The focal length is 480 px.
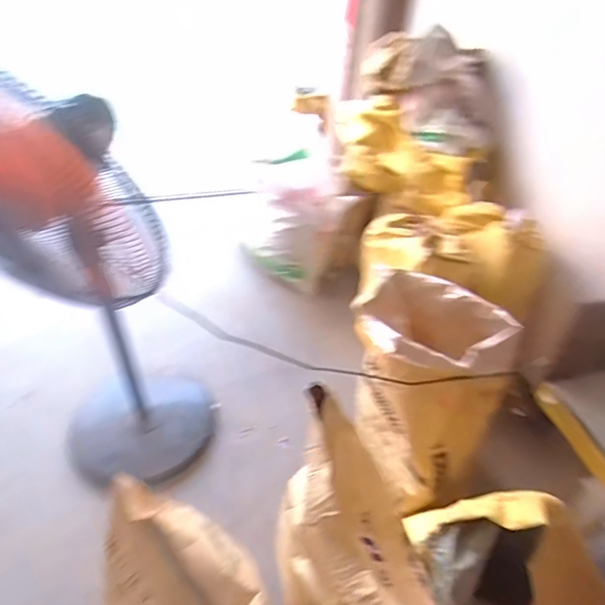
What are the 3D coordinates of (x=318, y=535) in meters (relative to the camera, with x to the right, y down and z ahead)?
(0.024, 0.354, 0.722)

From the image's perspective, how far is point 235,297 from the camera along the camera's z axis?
6.983ft

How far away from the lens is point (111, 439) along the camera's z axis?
4.832ft

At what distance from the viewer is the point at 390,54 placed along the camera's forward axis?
1.77 m

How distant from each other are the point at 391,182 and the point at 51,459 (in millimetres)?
1522

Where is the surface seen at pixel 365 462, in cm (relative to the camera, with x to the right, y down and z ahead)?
(12.4, 31.5, 93.5)

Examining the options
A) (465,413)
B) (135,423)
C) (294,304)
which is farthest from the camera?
(294,304)

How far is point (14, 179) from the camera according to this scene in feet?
2.42

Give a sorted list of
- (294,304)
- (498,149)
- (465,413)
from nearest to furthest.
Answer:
(465,413)
(498,149)
(294,304)

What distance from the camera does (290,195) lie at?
6.587 feet

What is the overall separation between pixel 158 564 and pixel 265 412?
82.0 cm

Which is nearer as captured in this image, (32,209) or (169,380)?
(32,209)

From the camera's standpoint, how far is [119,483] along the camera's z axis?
80.8 cm

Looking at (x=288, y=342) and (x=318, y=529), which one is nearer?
(x=318, y=529)

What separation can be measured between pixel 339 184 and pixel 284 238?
0.32 m

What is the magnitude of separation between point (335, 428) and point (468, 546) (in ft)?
0.95

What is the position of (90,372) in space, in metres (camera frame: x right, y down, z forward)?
(-0.722, 0.239, 1.619)

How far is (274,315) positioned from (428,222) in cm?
83.7

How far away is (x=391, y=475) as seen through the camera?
1334 mm

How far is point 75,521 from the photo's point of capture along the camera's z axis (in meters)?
1.33

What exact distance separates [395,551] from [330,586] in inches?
7.33

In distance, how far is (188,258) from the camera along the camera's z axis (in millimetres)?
2056

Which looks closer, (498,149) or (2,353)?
(2,353)
